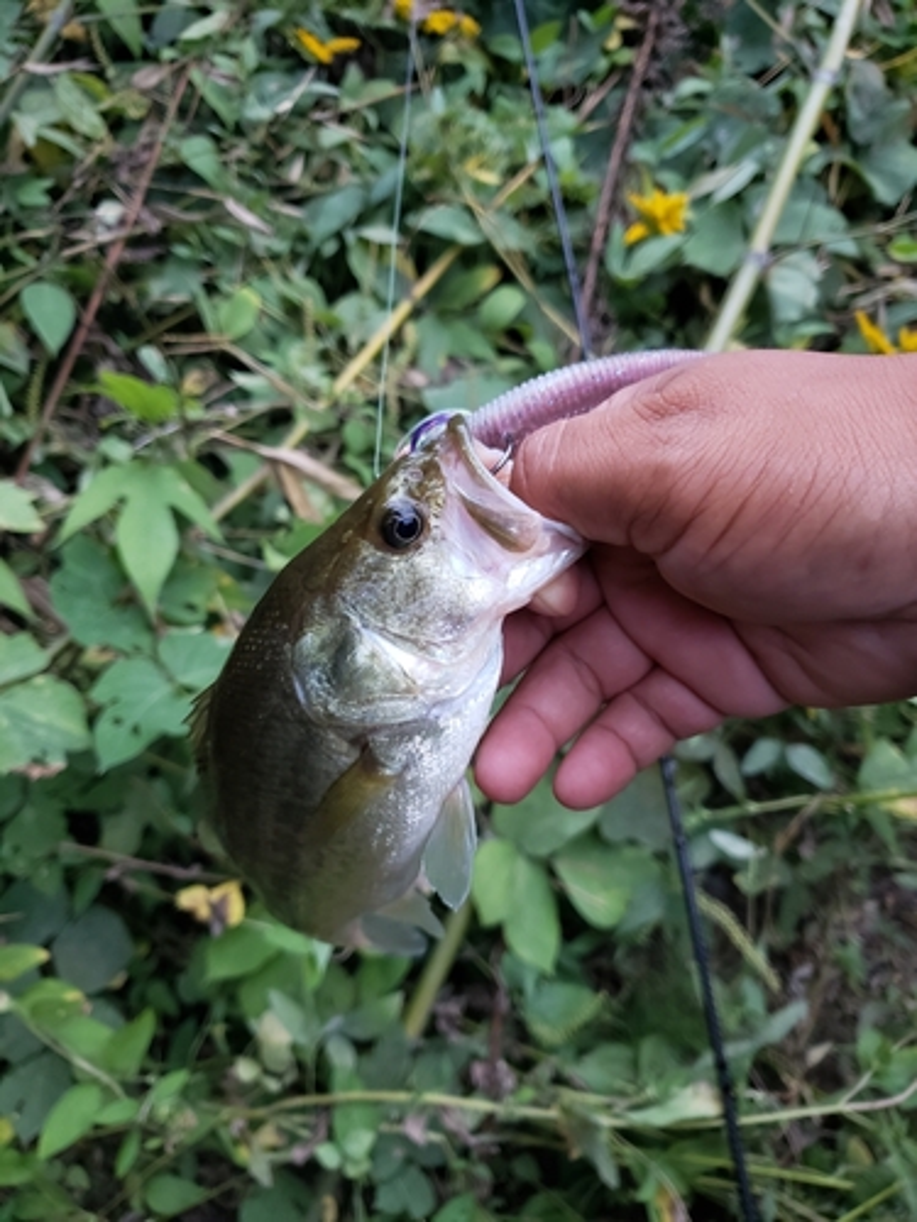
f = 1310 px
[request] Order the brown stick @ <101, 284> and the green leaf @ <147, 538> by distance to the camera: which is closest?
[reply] green leaf
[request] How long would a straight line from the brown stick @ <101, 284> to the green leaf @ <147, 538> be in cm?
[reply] 24
